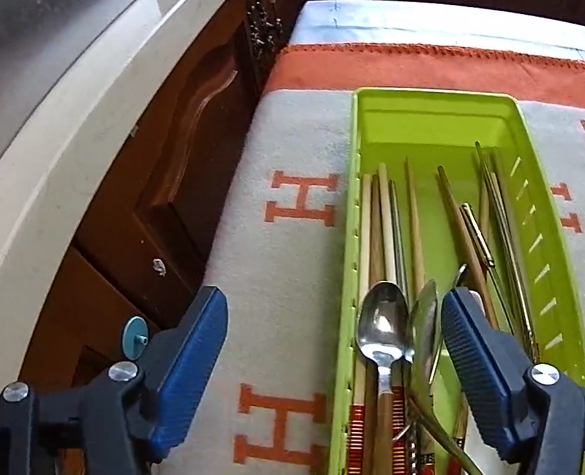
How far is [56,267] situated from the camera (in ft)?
0.606

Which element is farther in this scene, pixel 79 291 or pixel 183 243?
pixel 183 243

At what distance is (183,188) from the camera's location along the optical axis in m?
0.374

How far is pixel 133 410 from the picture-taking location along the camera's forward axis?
0.073 m

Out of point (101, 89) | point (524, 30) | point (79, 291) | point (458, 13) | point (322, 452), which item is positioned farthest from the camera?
point (458, 13)

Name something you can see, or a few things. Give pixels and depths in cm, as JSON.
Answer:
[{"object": "wooden-handled spoon", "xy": [382, 330], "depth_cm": 19.3}]

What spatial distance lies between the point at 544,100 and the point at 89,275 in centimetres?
40.2

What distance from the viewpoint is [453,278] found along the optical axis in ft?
0.718

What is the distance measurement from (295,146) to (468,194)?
133mm

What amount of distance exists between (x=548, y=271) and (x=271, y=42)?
0.502 metres

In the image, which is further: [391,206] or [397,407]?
[391,206]

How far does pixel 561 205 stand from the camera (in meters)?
0.235

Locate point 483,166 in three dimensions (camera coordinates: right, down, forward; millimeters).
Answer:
(135, -48, 253)

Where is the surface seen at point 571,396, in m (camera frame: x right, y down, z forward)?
(0.055, 0.035, 0.062)

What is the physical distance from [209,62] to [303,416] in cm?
35.4

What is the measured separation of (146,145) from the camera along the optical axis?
0.961 ft

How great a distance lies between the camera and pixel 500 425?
65 millimetres

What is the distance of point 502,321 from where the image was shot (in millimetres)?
197
